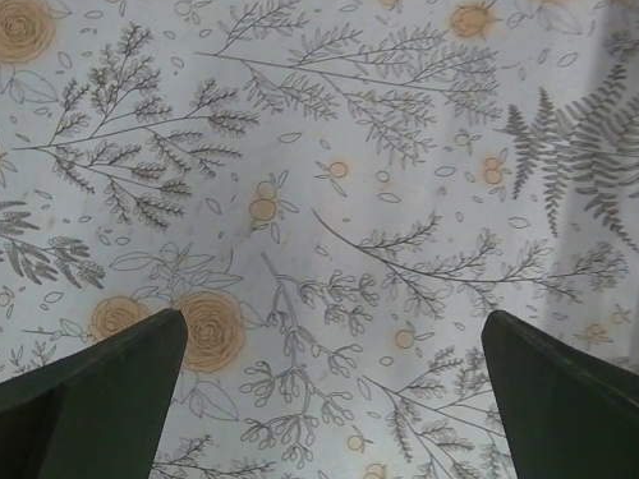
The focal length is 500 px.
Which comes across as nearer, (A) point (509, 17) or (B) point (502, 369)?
(B) point (502, 369)

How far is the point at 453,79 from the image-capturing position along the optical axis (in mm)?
257

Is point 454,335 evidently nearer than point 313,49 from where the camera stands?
Yes

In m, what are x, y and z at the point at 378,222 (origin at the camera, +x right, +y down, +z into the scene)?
(0.030, -0.008, 0.247)

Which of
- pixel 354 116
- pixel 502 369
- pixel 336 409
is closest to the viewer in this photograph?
pixel 502 369

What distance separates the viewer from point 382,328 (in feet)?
0.79

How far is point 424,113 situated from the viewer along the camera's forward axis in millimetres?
254

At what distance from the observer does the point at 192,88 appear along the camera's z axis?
0.26m

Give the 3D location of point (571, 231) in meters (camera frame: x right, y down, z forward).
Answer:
(0.128, -0.004, 0.245)

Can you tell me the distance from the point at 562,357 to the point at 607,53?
0.22 m

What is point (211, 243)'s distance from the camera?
24.6 cm

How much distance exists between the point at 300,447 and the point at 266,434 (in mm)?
17

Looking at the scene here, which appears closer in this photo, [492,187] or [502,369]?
[502,369]

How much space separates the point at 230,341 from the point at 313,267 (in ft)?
0.17

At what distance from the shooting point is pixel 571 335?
23.8 cm

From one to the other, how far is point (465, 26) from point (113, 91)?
0.605ft

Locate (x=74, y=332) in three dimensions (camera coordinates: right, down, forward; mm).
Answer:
(-117, 45, 240)

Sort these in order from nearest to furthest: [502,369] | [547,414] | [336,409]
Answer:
[547,414]
[502,369]
[336,409]

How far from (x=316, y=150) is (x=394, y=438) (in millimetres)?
146

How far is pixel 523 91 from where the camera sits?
10.07 inches

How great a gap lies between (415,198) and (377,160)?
0.089ft

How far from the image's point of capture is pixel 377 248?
0.24 metres

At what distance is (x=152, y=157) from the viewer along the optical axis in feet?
0.83
